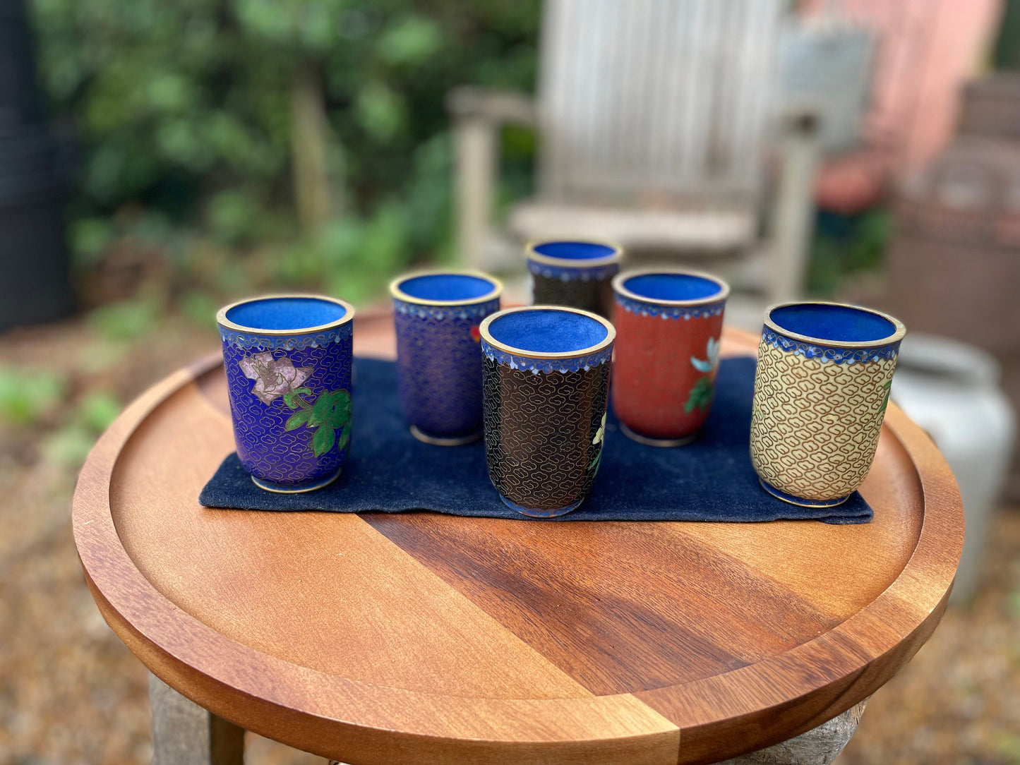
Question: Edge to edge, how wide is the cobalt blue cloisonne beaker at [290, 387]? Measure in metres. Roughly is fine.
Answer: 0.04 m.

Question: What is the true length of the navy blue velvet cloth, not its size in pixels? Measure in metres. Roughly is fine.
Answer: 0.26 m.

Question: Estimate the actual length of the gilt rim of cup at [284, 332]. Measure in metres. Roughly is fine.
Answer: 0.05 m.

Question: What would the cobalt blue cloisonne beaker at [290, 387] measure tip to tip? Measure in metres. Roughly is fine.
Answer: 0.07 m.

